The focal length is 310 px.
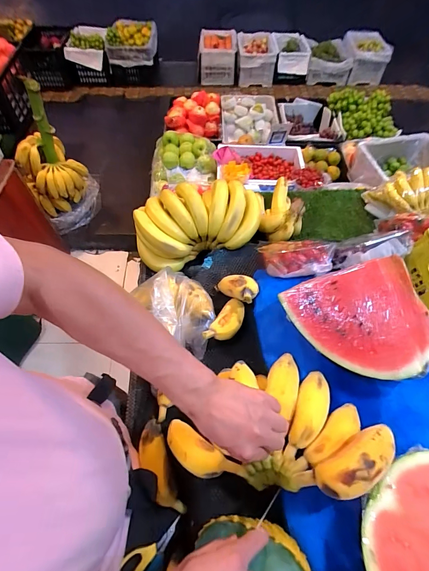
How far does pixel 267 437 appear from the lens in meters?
0.354

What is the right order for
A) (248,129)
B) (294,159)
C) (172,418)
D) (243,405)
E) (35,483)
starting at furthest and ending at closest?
(248,129), (294,159), (172,418), (243,405), (35,483)

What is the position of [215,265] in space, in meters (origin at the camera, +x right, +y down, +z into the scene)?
(0.001, -0.044, 0.690)

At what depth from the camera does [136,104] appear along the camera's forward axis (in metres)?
2.510

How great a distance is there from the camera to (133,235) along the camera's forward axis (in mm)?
1882

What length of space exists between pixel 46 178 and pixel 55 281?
5.647 feet

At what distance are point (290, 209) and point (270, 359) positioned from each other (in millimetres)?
343

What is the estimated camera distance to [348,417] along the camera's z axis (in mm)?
417

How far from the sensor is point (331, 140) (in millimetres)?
1833

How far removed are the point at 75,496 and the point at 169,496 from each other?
0.251 meters

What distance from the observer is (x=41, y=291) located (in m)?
0.301

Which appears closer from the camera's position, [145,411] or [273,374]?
[273,374]

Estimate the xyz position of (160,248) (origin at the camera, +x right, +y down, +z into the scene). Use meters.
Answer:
(-0.122, -0.083, 0.692)

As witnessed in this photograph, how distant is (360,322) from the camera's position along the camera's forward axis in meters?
0.418

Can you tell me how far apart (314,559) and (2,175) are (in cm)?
164.5

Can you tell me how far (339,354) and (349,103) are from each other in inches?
80.55

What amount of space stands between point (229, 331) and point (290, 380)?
14.6cm

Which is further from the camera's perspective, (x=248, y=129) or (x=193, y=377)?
(x=248, y=129)

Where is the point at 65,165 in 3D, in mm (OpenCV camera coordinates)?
(-831, -670, 1713)

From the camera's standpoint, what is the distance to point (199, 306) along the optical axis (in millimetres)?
578

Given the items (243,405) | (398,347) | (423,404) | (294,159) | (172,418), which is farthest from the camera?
(294,159)

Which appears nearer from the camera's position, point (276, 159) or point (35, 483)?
point (35, 483)

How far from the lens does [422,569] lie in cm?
30.9
